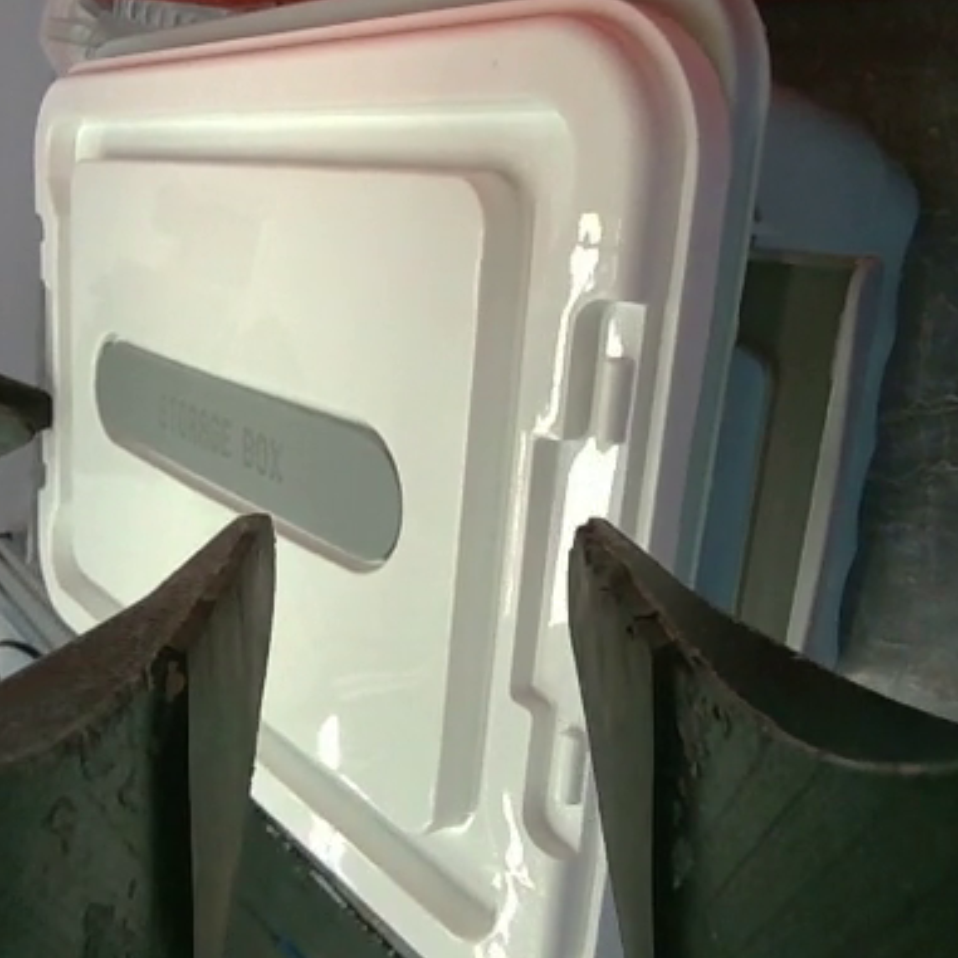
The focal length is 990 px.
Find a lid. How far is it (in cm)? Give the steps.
Pixel: (383, 275)
Edges: (389, 18), (402, 938)
Apparent size = √((402 − 389)² + (938 − 18)²) = 920 px
True size ≈ 21.4 cm
Distance from the camera = focal length × true size / apparent size = 990 × 21.4 / 920 = 23.0 cm
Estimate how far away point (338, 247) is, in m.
0.242
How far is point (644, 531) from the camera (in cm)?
18.3
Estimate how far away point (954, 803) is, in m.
0.046
